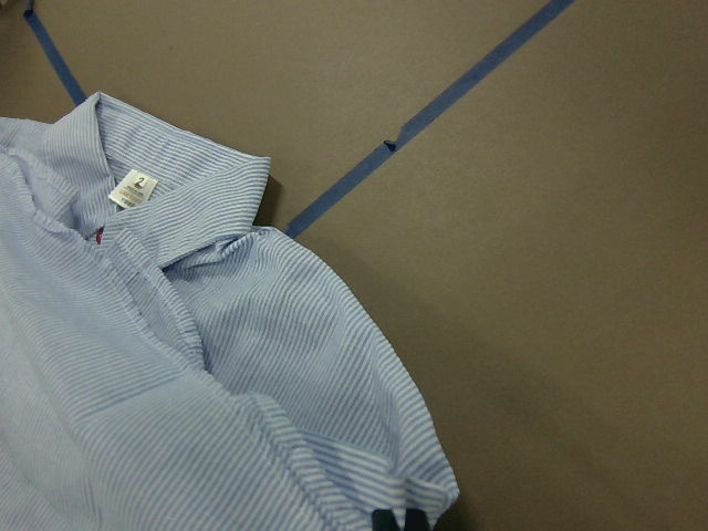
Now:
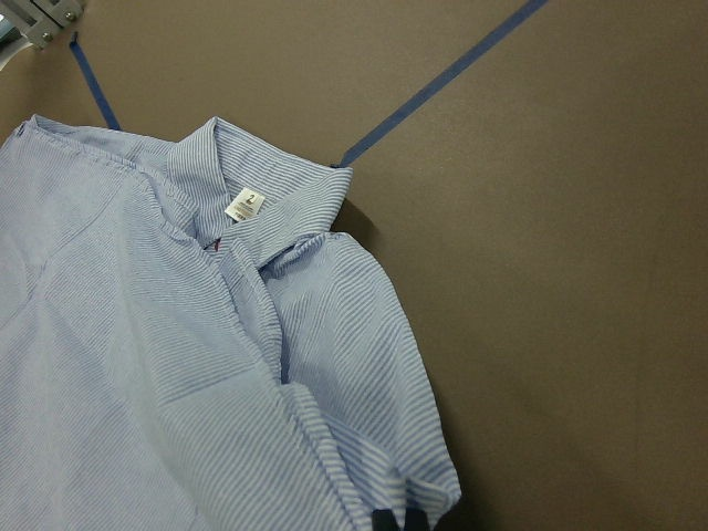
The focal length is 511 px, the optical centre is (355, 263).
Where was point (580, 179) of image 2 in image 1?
[675, 174]
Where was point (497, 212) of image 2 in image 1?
[574, 216]
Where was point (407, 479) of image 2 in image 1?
moved
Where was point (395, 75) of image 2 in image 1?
[431, 59]
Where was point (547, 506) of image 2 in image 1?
out of view
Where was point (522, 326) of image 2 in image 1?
[623, 357]
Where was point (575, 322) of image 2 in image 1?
[691, 350]
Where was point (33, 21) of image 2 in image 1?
out of view
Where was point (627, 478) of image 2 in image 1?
out of view
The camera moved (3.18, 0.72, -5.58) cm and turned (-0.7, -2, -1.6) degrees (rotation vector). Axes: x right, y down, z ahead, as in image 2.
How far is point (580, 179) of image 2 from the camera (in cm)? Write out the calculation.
Match in image 1: (675, 174)
Lens distortion: small
With the camera's turn undone = (675, 174) rotated by (0.7, 2, 1.6) degrees = (704, 175)
Shift in x = 704 - 580 = 124 px
Pixels from centre = 704 - 355 = 349 px
Depth = (focal length * move right - pixels from centre * move ahead) / shift = (511 * 3.18 - 349 * (-5.58)) / 124 = (1624.98 - (-1947.42)) / 124 = 3572.4 / 124 = 28.8 cm
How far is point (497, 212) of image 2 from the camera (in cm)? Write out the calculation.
Match in image 1: (574, 216)
Lens distortion: small
With the camera's turn undone = (574, 216) rotated by (0.7, 2, 1.6) degrees = (597, 215)
Shift in x = 597 - 497 = 100 px
Pixels from centre = 597 - 355 = 242 px
Depth = (focal length * move right - pixels from centre * move ahead) / shift = (511 * 3.18 - 242 * (-5.58)) / 100 = (1624.98 - (-1350.36)) / 100 = 2975.34 / 100 = 29.8 cm
